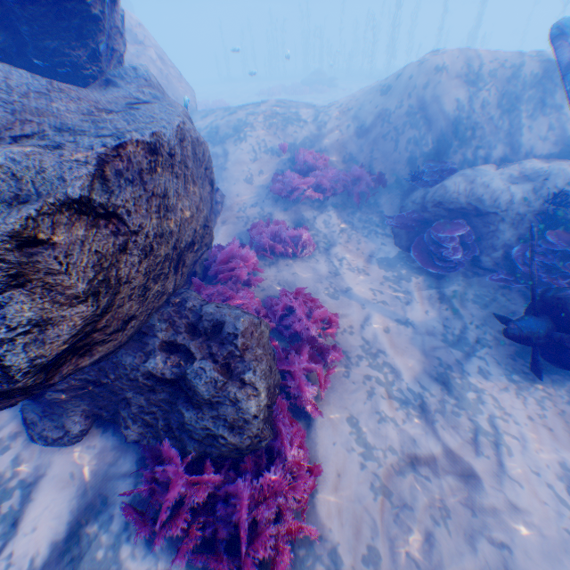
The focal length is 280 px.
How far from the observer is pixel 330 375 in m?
4.79

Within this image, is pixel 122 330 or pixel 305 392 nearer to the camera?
pixel 122 330

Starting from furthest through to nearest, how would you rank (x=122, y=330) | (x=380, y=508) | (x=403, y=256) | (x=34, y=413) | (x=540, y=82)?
(x=540, y=82) > (x=403, y=256) > (x=34, y=413) > (x=380, y=508) > (x=122, y=330)

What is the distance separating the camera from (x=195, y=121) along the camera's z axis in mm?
12664

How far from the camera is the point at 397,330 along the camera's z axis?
18.6 feet

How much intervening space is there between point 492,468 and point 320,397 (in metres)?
2.45

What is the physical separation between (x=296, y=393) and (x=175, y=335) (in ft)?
6.33

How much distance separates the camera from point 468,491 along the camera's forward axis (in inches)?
144

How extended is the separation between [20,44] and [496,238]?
10.2m

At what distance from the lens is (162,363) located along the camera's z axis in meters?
3.42

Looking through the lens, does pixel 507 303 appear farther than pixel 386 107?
No

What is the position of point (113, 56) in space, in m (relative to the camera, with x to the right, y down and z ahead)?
(-3.59, -4.78, 5.97)

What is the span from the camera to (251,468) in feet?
11.0

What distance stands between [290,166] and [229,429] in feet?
27.9

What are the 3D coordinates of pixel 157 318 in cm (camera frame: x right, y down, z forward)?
(-160, 42, 356)

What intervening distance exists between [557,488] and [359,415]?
257 centimetres

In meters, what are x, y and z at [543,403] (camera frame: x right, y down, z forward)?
(4.13, 1.90, 4.55)

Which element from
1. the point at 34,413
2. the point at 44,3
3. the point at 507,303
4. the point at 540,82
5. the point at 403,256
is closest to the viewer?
the point at 34,413

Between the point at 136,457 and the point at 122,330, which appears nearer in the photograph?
the point at 122,330

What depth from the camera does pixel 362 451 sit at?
12.8 feet

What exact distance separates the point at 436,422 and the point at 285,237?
4.88m

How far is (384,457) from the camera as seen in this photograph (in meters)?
3.88

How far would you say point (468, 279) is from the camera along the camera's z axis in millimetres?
6715
